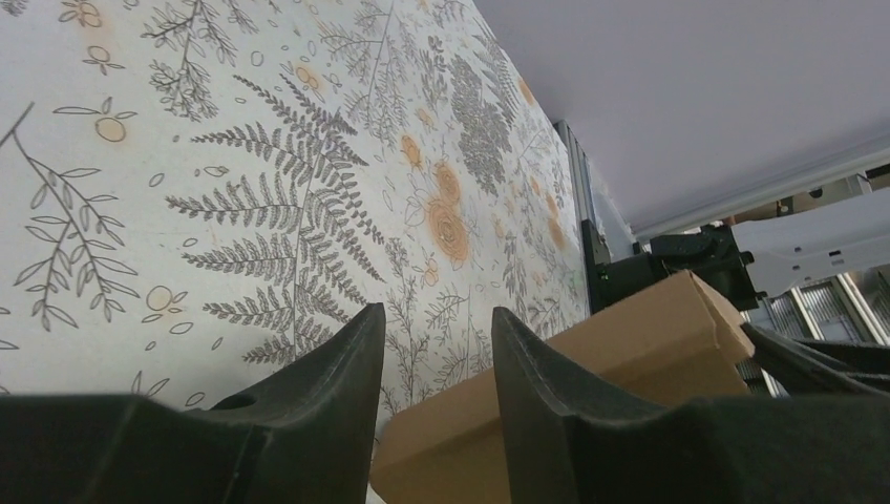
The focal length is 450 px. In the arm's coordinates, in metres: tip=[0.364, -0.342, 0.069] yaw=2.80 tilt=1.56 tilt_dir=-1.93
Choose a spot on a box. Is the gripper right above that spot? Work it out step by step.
Box: at (662, 343)
Going straight down, the gripper lands at: (325, 362)
Gap right in the image ≈ 0.031 m
Gap up in the image ≈ -0.018 m (measured parallel to the ground, though from here the point appears above the landing spot)
Image right, in the arm's axes = (cos(yaw), sin(yaw)) = (cos(2.80), sin(2.80)) = (-0.942, 0.335)
Image up, in the arm's axes = (-sin(yaw), cos(yaw)) = (-0.335, -0.942)
Move = gap right * image right + gap up * image up = 0.031 * (-0.942, 0.335) + (-0.018) * (-0.335, -0.942) = (-0.023, 0.027) m
Goal = tip + move = (0.364, -0.342) + (-0.023, 0.027) = (0.341, -0.315) m
Distance to move = sqrt((-0.023)^2 + 0.027^2) = 0.035 m
Lined up (within 0.02 m)? 0.035 >= 0.02, so no
